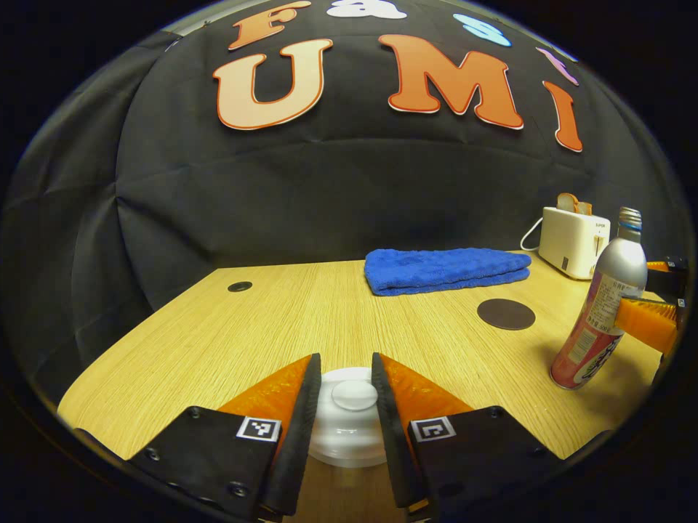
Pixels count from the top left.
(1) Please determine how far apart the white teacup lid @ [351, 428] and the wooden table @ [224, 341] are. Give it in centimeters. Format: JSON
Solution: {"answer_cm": 26.5}
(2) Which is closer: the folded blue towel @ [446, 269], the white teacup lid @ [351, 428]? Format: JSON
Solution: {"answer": "white teacup lid"}
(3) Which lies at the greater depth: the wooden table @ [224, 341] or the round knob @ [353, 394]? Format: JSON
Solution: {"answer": "wooden table"}
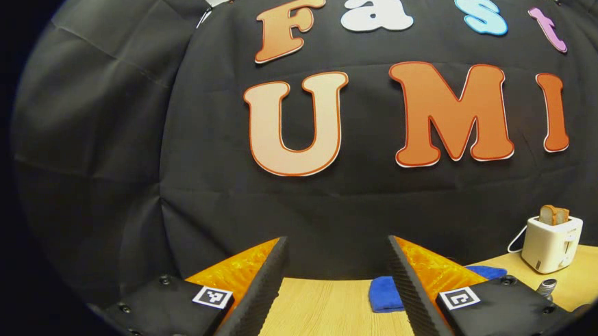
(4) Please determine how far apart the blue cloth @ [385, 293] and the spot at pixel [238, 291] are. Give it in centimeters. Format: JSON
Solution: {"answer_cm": 53.3}
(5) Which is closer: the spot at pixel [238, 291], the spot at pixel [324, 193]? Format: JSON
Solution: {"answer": "spot at pixel [238, 291]"}
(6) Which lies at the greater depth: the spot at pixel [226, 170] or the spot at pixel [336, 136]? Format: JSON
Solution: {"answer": "spot at pixel [226, 170]"}
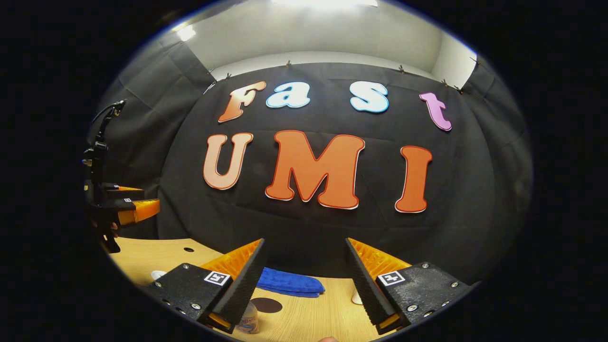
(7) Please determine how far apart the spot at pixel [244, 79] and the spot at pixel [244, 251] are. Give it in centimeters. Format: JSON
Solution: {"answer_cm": 123.3}
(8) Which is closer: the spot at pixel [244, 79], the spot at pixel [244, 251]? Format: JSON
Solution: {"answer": "spot at pixel [244, 251]"}
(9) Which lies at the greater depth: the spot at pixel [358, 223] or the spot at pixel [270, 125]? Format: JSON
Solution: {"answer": "spot at pixel [270, 125]"}
